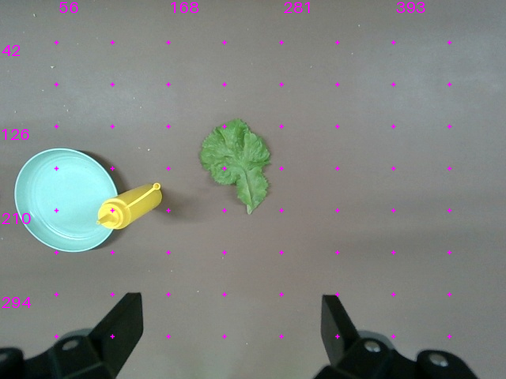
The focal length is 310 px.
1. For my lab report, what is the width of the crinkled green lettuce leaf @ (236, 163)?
Around 14.4 centimeters
